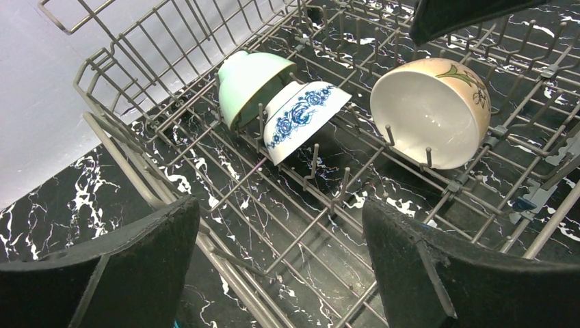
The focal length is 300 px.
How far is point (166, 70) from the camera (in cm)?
46.7
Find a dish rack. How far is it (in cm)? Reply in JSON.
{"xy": [291, 201], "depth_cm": 38.7}
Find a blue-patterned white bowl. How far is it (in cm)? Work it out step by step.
Location: (305, 105)
Endpoints: (265, 141), (329, 83)
Span in pixels = sqrt((329 - 265)**2 + (141 - 83)**2) = 86 px
Actual span ~ 9.2 cm
Distance = focal length * actual span / span in pixels = 300 * 9.2 / 86 = 32.1 cm
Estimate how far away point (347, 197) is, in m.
0.374
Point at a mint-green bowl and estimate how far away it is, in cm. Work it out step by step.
Location: (252, 73)
Endpoints: (221, 109), (272, 54)
Span in pixels = sqrt((272 - 221)**2 + (109 - 54)**2) = 75 px
Actual span ~ 9.1 cm
Distance = focal length * actual span / span in pixels = 300 * 9.1 / 75 = 36.4 cm
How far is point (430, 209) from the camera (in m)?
0.343
